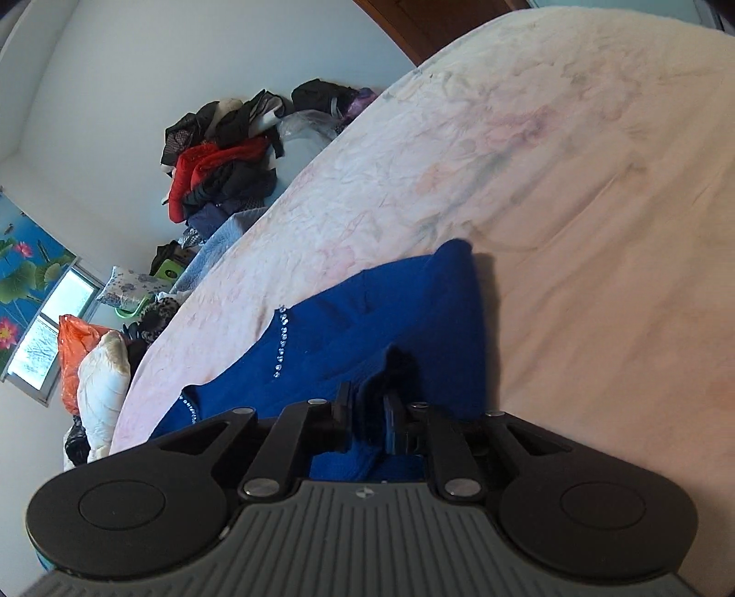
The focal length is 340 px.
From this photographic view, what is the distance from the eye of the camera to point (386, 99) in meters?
0.48

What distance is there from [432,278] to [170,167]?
7.089 ft

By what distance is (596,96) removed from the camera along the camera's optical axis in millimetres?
145

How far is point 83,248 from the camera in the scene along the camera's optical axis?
2171mm

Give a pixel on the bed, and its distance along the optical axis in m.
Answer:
[574,184], 0.155 m

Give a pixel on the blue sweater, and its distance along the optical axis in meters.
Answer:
[391,317], 0.187 meters

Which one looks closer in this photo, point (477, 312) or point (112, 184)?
point (477, 312)

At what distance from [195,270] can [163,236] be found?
1982 mm

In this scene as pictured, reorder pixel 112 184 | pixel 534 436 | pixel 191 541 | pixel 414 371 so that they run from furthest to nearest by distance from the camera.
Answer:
pixel 112 184, pixel 414 371, pixel 534 436, pixel 191 541

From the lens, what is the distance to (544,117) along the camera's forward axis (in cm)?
17.8

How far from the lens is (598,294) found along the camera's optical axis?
126 mm

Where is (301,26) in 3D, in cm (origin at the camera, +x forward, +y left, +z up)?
(141.2, 36.1, 160.6)

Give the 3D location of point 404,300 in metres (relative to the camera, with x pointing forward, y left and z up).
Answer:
(0.186, -0.022, 0.005)

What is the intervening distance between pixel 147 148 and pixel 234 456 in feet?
8.82

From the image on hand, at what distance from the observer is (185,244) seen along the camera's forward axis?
167.9 cm

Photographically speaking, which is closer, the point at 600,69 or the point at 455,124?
the point at 600,69

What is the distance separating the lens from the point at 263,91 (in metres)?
1.65

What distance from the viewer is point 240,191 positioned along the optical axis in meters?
1.57

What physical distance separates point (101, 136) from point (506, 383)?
9.848ft
